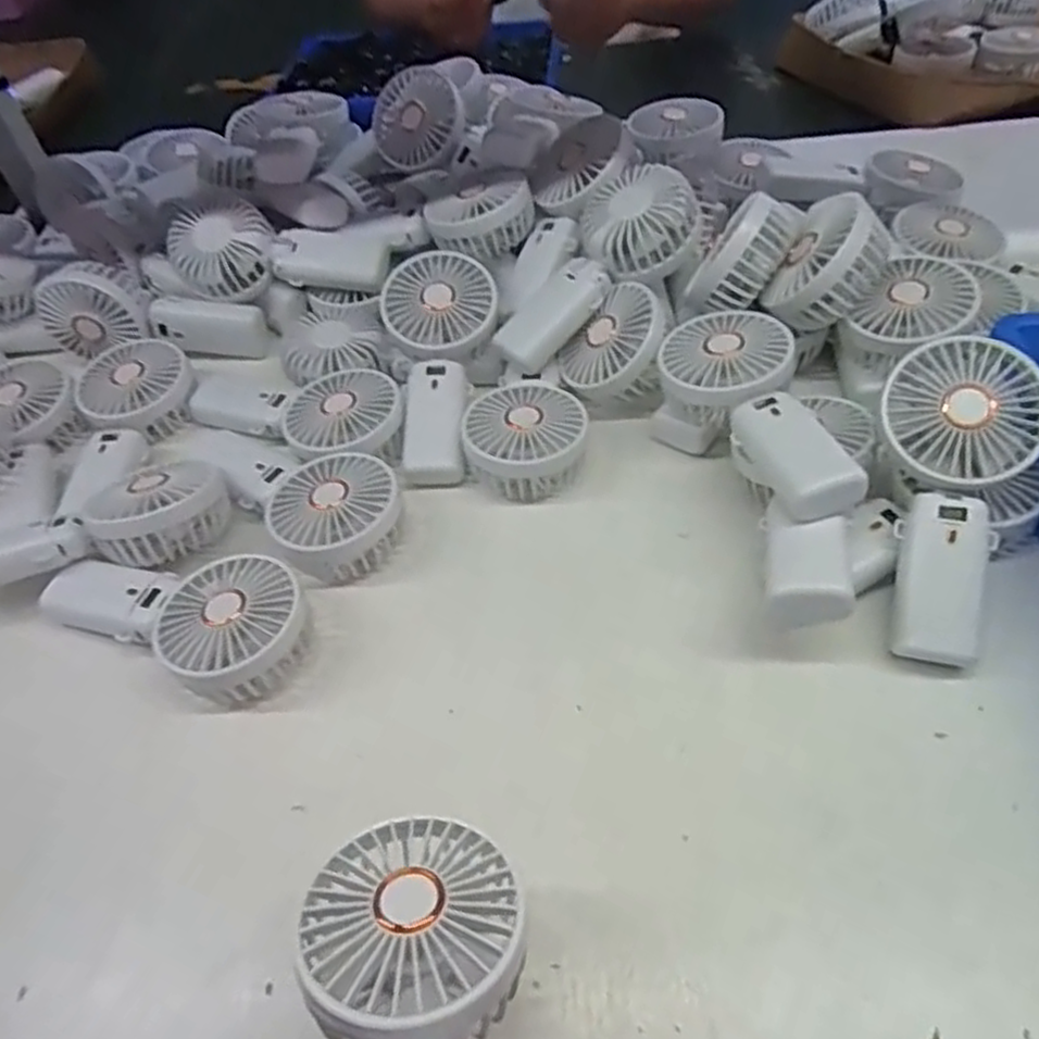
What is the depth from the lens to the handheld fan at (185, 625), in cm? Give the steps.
Opposite edges: (62, 570), (281, 685)
True size across the view ≈ 15.3 cm
Size in the image = √((281 - 62)² + (685 - 570)²) = 247 px
Focal length ≈ 780 px
Distance from the camera = focal length × true size / size in the image = 780 × 15.3 / 247 = 48.3 cm
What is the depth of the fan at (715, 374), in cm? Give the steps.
Opposite edges: (657, 364), (797, 364)
True size across the view ≈ 9.9 cm
Size in the image = 797 - 657 = 140 px
Distance from the camera = focal length × true size / size in the image = 780 × 9.9 / 140 = 55.2 cm
